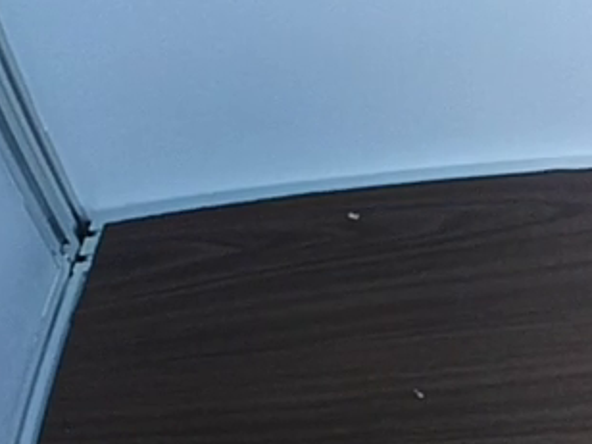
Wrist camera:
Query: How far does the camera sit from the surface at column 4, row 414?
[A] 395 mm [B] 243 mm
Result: A
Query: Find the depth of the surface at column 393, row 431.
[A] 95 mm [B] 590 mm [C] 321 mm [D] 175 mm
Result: C
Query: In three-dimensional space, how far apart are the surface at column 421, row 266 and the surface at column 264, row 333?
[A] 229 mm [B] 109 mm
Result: B
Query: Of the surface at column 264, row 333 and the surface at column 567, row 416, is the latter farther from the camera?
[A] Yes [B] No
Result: B
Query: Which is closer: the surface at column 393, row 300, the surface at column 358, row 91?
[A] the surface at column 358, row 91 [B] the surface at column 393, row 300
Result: B
